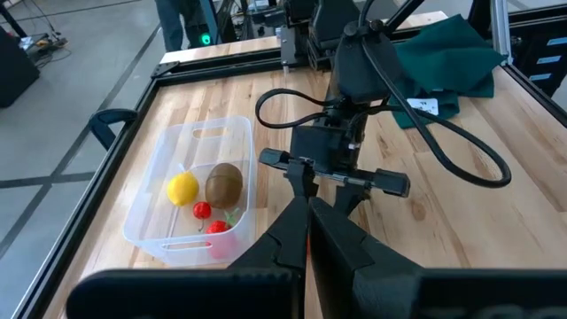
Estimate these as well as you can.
By how much should the gripper move forward to bring its tips level with the yellow lemon at (182, 188)?
Options: 16.7 cm | 28.8 cm
=> 28.8 cm
how much further forward from the gripper tips to the brown fruit at (224, 184)
Options: 26.8 cm | 19.1 cm
=> 26.8 cm
What's the horizontal offset of the yellow lemon at (182, 188) from the tool tip in this view?
Options: left by 16.3 cm | right by 16.3 cm
=> left by 16.3 cm
